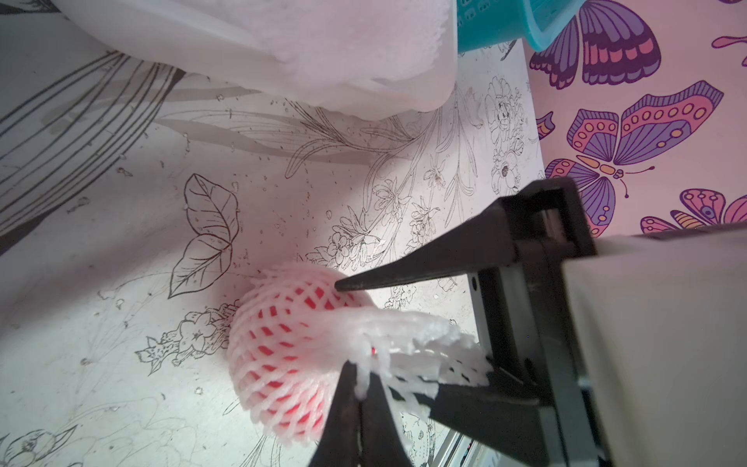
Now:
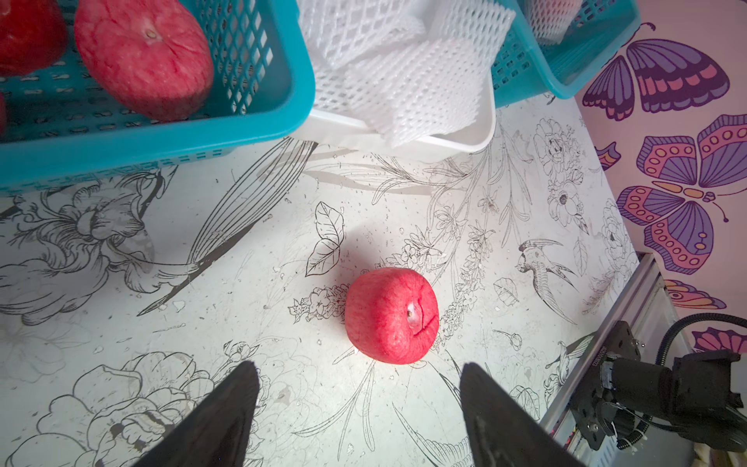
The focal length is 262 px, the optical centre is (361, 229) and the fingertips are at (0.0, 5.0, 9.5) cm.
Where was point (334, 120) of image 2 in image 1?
[190, 23]
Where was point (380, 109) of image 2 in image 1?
[287, 18]
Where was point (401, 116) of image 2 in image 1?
[319, 36]
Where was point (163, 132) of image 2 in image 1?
out of view
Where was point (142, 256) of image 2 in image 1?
out of view
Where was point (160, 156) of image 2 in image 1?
out of view
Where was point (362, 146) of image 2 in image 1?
[258, 82]
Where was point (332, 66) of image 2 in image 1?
out of view
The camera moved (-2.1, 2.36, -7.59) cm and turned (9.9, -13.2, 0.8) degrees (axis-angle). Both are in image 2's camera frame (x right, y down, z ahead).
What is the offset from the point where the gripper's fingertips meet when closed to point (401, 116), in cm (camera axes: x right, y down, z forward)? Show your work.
Match in image 1: (319, 36)
Lens distortion: small
Corrected for the turn = (319, 36) rotated by (-9.9, 13.2, -0.8) degrees = (379, 100)
Parallax in x = 379 − 401 = -22 px
Pixels from centre = 379 − 361 = 18 px
Depth = (focal length × move right − pixels from centre × move ahead) / parallax = (262 × (-2.1) − 18 × (-7.59)) / (-22) = (-550.2 − (-136.62)) / (-22) = -413.58 / (-22) = 18.8 cm
Right of the camera ≈ 2.9 cm
Down from the camera ≈ -7.6 cm
From the fingertips = (right, down, depth) − fingertips = (2.9, -7.6, 18.8) − (0.0, 5.0, 9.5) = (2.9, -12.6, 9.3) cm
If I closed now, would that point be between the fingertips? no
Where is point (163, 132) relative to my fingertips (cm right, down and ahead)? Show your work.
Match in image 1: out of view, so can't triangulate
Depth by eye ≈ 11.0 cm
Right of the camera ≈ -8.3 cm
Down from the camera ≈ -3.8 cm
From the fingertips = (right, down, depth) − fingertips = (-8.3, -3.8, 11.0) − (0.0, 5.0, 9.5) = (-8.3, -8.8, 1.5) cm
If I closed now, would that point be between the fingertips? no
